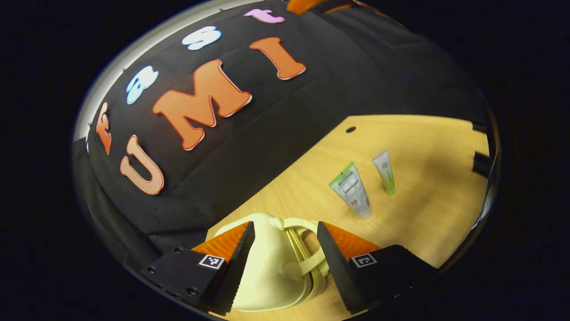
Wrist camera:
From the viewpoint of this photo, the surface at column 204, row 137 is 53.8 cm away.
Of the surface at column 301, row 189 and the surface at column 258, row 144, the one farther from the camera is the surface at column 258, row 144.
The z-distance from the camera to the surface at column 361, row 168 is 40.4 cm.
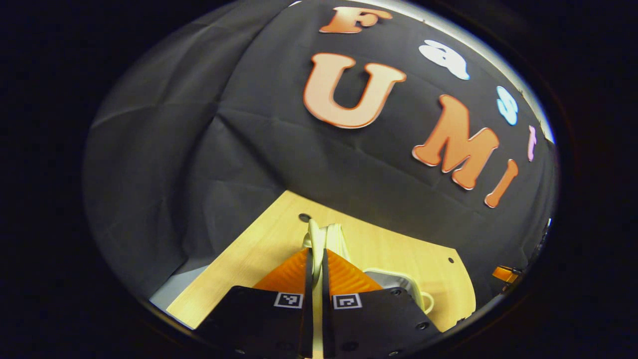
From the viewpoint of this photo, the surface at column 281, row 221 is 55.5 cm away.
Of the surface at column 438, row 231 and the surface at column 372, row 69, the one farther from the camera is the surface at column 438, row 231.
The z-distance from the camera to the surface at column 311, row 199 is 74.3 cm.
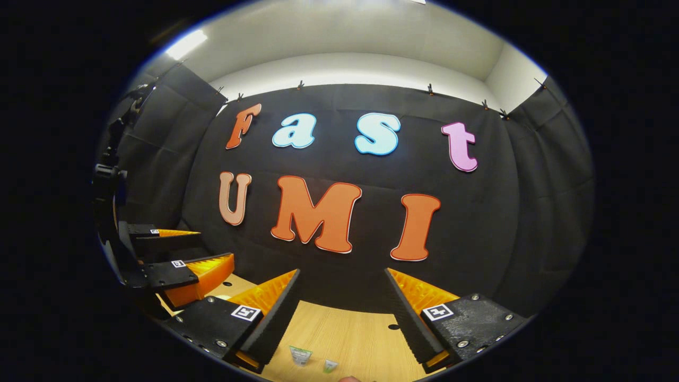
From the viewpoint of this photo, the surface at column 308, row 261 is 67.6 cm away.
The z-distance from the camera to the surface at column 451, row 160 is 60.6 cm.
